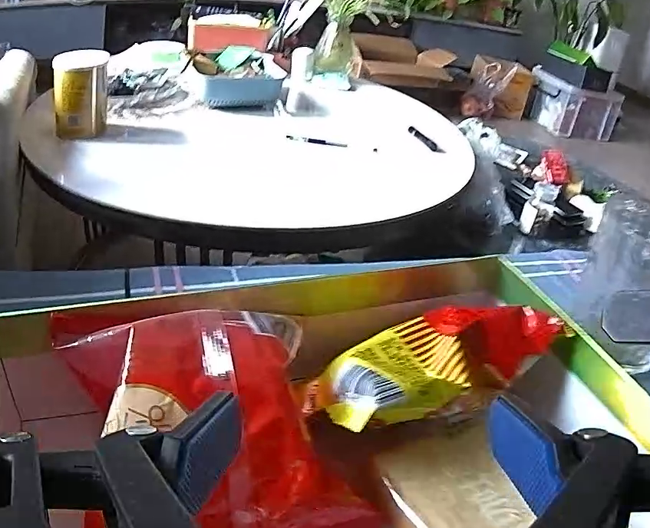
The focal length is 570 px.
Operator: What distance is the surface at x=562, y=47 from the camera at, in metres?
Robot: 2.53 metres
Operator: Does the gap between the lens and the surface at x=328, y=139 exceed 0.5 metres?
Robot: yes
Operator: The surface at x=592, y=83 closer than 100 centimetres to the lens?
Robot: no
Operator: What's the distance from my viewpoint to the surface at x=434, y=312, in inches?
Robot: 11 inches
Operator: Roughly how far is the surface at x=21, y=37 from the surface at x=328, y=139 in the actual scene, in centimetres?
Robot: 163 centimetres
